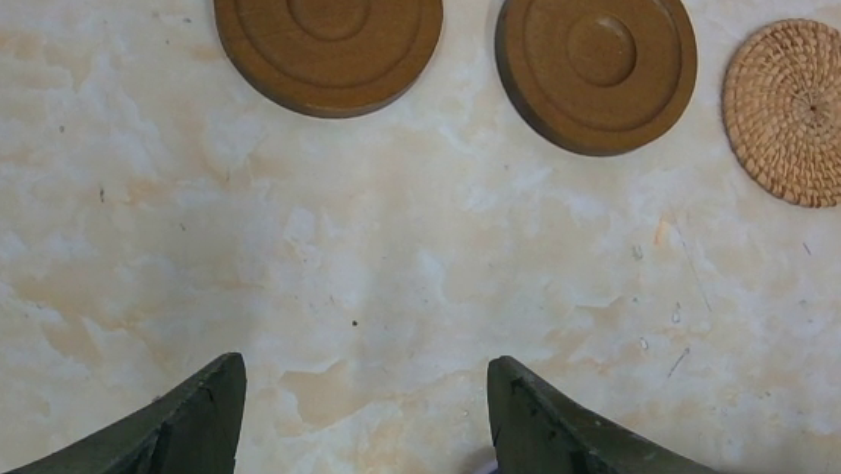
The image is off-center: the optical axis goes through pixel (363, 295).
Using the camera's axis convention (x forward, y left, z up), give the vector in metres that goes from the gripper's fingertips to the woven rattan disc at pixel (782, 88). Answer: (0.176, -0.232, 0.134)
